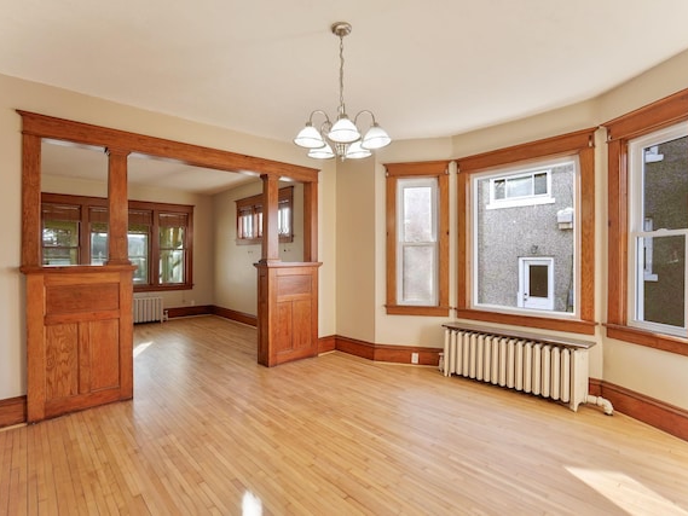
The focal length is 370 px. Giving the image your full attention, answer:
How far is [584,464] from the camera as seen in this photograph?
2.43 metres

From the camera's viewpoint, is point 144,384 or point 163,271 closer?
point 144,384

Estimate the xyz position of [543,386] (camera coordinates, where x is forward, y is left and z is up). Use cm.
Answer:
(344, -183, -118)

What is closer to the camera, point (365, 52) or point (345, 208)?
point (365, 52)

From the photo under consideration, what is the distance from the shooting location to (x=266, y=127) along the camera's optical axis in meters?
4.05

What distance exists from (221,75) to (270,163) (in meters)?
1.62

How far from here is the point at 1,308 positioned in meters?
2.79

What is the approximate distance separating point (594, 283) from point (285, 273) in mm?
3234

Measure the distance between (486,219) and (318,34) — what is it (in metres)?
2.87

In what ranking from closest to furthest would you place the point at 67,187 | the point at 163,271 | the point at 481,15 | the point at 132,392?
the point at 481,15, the point at 132,392, the point at 67,187, the point at 163,271

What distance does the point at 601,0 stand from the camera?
2.09 m

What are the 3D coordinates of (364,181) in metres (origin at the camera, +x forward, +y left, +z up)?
(4.78, -0.26, 0.99)

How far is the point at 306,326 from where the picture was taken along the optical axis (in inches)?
189

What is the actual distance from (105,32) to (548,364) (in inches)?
169

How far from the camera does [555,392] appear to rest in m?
3.36

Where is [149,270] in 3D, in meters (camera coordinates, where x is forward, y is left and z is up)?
(7.42, 4.03, -0.25)

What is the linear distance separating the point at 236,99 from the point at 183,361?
324cm

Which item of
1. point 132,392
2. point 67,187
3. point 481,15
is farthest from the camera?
point 67,187

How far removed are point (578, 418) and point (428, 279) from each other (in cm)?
203

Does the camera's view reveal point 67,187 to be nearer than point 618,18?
No

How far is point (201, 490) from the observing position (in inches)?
82.2

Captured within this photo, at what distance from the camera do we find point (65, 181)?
643 centimetres

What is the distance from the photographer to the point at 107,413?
3.05 m
